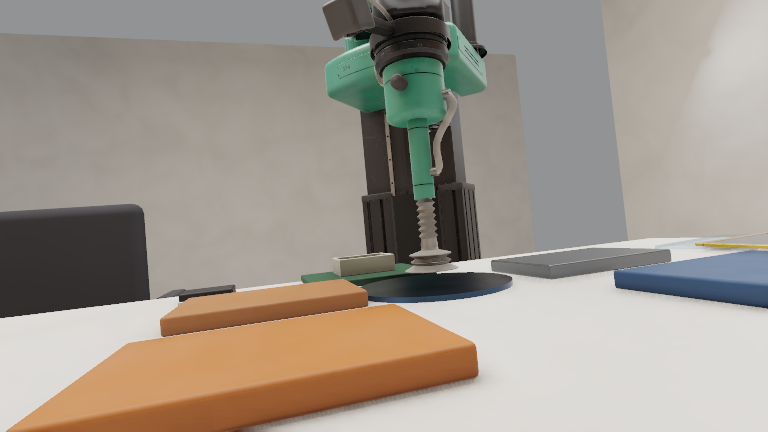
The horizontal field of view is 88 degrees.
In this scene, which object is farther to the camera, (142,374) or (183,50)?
(183,50)

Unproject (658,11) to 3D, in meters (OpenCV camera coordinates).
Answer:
(1.725, -1.285, 2.500)

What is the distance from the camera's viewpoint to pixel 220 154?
3823 millimetres

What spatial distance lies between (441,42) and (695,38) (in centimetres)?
279.2

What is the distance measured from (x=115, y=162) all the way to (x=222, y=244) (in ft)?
3.849

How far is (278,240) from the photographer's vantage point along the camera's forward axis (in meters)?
3.924

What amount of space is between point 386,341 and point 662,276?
180mm

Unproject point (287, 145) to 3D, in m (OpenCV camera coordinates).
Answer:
(-0.972, -0.710, 4.005)

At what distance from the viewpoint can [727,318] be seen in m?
0.173

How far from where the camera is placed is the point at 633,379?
0.395 feet

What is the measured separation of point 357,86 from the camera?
83.7 centimetres

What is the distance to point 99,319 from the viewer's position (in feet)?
1.093

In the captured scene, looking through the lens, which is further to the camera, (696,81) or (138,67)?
(138,67)

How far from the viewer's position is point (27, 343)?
0.261 meters

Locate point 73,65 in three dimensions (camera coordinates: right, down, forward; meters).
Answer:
(-2.754, -1.335, 3.526)

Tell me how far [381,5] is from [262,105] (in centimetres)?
394.9

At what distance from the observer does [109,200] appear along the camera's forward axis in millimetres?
3540

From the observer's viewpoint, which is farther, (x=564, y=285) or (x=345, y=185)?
(x=345, y=185)

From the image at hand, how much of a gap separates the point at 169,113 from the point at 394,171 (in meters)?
3.492

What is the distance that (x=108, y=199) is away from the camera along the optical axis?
353.8 centimetres

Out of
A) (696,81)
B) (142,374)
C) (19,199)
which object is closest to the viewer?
(142,374)

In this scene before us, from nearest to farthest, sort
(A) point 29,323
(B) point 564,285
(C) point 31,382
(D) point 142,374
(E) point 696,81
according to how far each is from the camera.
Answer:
(D) point 142,374, (C) point 31,382, (B) point 564,285, (A) point 29,323, (E) point 696,81

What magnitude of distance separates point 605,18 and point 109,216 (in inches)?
129.35
